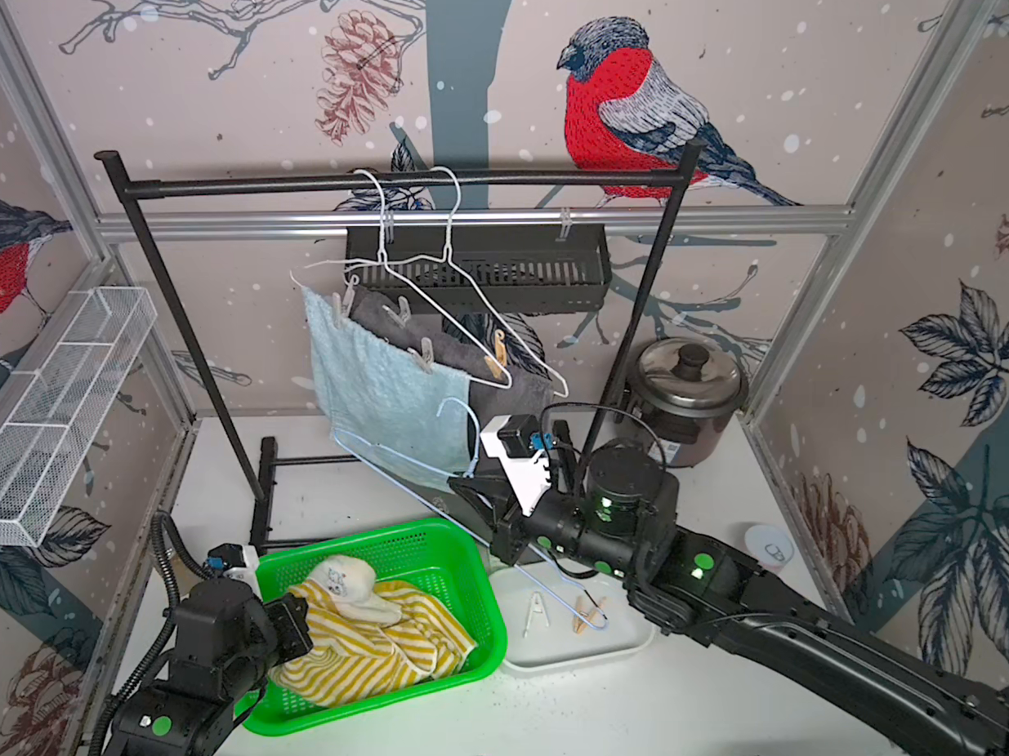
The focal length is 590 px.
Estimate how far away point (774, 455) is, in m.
1.213
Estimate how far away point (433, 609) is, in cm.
91.8
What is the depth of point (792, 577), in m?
0.972
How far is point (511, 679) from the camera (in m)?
0.880
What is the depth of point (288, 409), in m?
1.278
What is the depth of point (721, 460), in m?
1.130
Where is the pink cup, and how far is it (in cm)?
(773, 547), 95.7 cm
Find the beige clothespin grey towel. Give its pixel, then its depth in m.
(401, 318), 0.818 m
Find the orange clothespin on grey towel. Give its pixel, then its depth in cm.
(498, 343), 74.4 cm
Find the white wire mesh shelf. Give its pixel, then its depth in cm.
(34, 454), 75.5 cm
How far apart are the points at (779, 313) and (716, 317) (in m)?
0.114
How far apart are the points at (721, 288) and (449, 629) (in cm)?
77.1
